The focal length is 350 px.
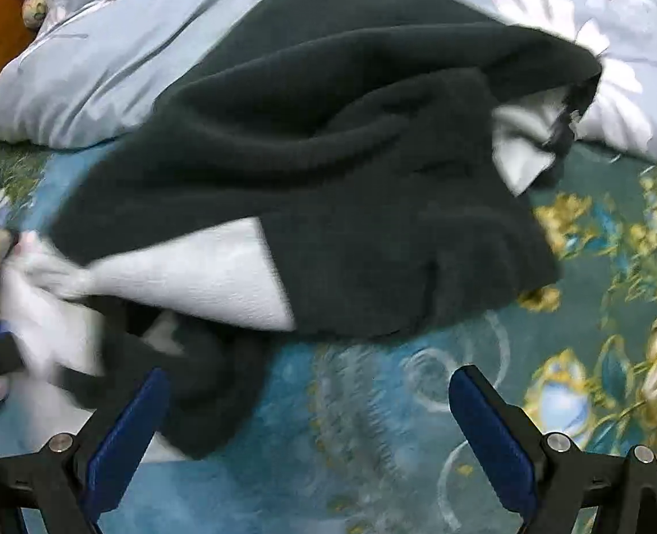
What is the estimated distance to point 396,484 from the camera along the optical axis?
0.742 ft

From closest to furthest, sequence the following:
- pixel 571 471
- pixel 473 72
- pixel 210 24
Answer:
pixel 571 471, pixel 473 72, pixel 210 24

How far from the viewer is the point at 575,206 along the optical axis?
0.259 meters

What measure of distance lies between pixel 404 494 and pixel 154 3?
59.8cm

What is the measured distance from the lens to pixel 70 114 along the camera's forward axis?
12.93 inches

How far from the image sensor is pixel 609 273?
0.239 metres

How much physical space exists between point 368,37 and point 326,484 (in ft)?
1.053

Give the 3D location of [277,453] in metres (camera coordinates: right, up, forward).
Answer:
(-0.038, -0.145, 0.248)

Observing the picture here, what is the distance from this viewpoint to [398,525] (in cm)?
21.5

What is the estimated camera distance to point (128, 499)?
244 mm

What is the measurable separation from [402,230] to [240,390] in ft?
0.544

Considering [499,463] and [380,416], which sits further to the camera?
[380,416]

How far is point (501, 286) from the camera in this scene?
234mm

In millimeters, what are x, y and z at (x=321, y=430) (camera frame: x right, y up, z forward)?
(-4, -123, 248)

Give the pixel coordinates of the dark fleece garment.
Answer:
(320, 174)

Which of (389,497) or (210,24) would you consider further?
(210,24)

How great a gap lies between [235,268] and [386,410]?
0.148 m

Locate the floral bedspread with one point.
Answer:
[624,335]

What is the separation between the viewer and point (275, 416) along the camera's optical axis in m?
0.257
